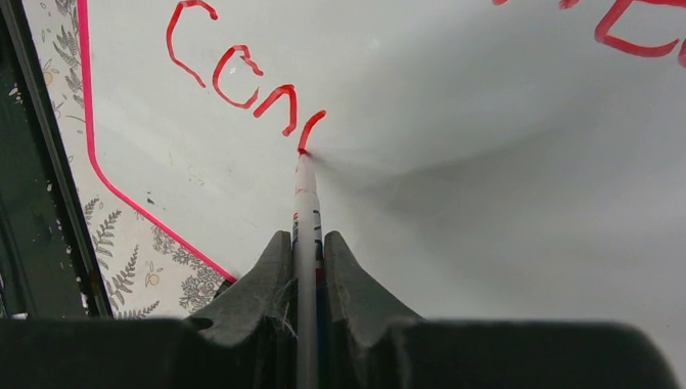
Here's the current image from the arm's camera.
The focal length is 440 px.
> depth from camera for point (639, 106)
(Unit: m) A rough figure will do.
0.13 m
> Who's closer to the camera, point (521, 43) or point (210, 240)?
Point (521, 43)
> Distance, point (683, 236) to point (639, 106)? (Unit: m) A rough figure will do.
0.05 m
